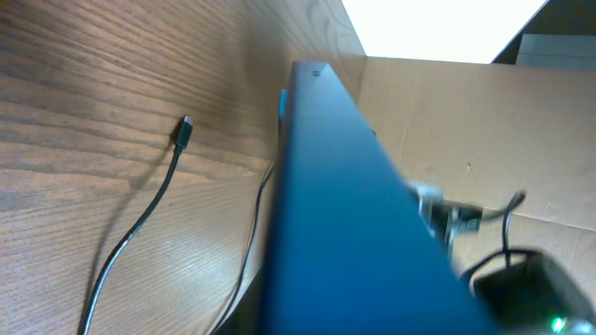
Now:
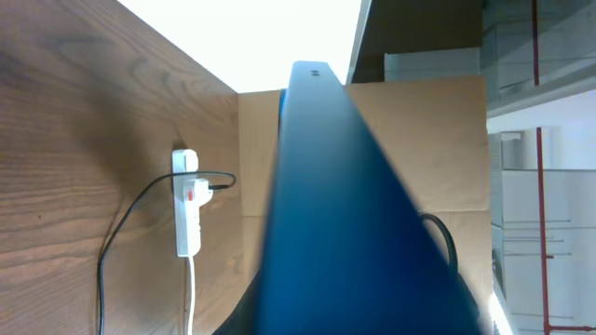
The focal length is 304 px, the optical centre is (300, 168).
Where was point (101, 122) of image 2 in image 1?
[283, 53]
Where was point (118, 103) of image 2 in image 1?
[295, 39]
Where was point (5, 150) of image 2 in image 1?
[232, 59]
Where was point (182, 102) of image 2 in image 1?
[331, 52]
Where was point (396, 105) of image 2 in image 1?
[547, 96]
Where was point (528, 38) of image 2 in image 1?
out of view
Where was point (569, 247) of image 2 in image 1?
out of view
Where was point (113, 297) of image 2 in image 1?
[259, 212]
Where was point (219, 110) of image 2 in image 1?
[351, 68]
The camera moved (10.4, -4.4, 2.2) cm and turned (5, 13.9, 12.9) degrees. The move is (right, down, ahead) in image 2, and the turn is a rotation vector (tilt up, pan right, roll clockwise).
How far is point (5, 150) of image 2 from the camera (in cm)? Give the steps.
Match in image 1: (232, 59)
Lens distortion: small
With the camera's turn undone = (232, 59) rotated by (-5, -13.9, -12.9) degrees = (130, 107)
Parallax in x = 130 − 5 = 125 px
Pixels from centre = 130 − 300 = -170 px
Depth = (focal length × move right − pixels from centre × move ahead) ÷ parallax = (304 × 10.4 − (-170) × 2.2) ÷ 125 = (3161.6 − (-374)) ÷ 125 = 3535.6 ÷ 125 = 28.3 cm
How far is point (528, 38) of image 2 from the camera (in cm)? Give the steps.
Match in image 1: out of view, so can't triangulate
Estimated depth ≈ 265.3 cm
